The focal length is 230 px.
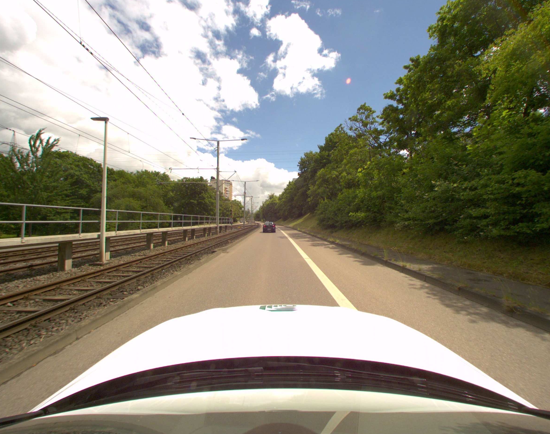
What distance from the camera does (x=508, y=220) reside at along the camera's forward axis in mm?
6399

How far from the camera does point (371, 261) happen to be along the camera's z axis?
27.0ft

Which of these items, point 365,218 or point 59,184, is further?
point 59,184

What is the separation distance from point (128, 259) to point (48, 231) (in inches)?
1898

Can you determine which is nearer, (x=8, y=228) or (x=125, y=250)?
(x=125, y=250)

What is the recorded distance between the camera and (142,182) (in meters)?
65.7

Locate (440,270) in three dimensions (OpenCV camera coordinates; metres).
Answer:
(4.34, 1.39, 5.91)

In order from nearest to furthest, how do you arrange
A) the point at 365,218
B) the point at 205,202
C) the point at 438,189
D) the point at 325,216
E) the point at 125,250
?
the point at 438,189 < the point at 125,250 < the point at 365,218 < the point at 325,216 < the point at 205,202

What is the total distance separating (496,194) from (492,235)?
1.41 m

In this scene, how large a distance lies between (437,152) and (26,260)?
16.5m

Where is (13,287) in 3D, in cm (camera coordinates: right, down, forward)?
(-635, 169, 547)

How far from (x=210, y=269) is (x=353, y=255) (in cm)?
604

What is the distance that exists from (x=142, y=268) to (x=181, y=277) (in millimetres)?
2872

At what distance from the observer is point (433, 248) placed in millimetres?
8273

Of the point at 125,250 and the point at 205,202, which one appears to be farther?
the point at 205,202

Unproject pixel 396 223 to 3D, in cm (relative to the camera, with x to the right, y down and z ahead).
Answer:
(675, 37, 1258)

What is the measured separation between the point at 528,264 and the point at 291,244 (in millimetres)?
10338

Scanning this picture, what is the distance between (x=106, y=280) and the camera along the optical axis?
6.19 meters

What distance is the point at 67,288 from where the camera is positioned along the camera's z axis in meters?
5.44

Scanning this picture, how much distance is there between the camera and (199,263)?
25.3ft

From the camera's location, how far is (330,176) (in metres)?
23.0

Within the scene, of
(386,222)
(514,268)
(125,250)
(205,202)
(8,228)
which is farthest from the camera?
(205,202)

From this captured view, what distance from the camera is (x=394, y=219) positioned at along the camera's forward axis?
11.3m
